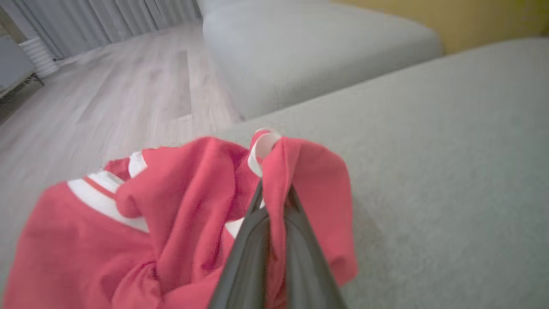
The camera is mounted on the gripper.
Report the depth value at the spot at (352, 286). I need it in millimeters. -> Somewhere near 144 mm.
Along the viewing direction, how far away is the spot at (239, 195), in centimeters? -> Maybe 14.6 cm.
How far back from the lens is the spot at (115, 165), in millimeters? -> The camera is 215 mm from the spot at (115, 165).
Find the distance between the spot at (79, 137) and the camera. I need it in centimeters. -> I'd say 110.3 cm.
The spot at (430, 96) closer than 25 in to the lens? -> Yes
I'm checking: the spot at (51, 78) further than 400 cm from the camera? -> No
